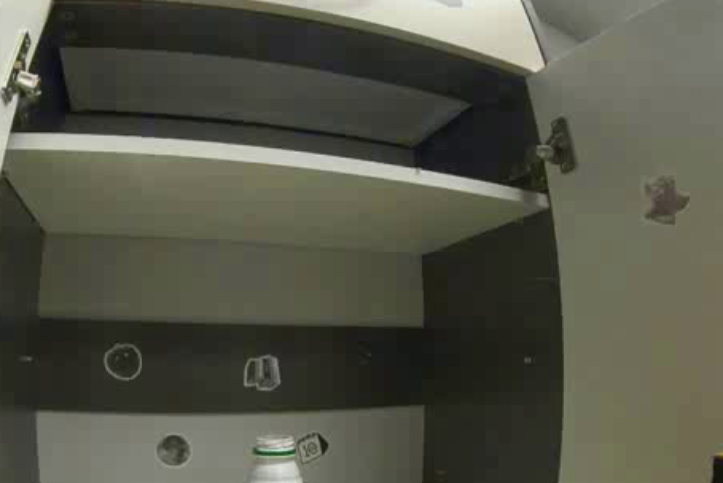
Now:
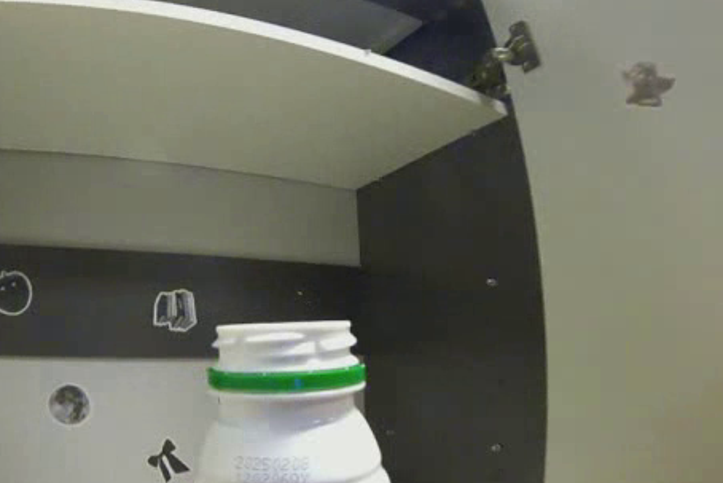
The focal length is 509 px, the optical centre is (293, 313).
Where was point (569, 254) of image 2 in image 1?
[586, 345]
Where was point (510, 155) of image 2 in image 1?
[547, 245]
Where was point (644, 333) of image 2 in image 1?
[637, 421]
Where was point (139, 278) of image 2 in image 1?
[230, 347]
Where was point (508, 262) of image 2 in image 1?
[540, 343]
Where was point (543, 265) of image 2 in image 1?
[566, 351]
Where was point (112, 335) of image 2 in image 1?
[209, 394]
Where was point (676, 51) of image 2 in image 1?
[694, 163]
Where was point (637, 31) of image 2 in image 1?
[665, 138]
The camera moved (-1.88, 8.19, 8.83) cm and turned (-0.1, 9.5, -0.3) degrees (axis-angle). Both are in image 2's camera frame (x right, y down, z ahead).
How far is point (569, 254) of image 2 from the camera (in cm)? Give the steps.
Same point in image 1: (586, 345)
Lens distortion: too large to triangulate
Depth by eye ≈ 33.7 cm
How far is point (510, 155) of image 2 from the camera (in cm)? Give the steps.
Same point in image 1: (547, 245)
Lens distortion: too large to triangulate
Depth by eye ≈ 39.4 cm
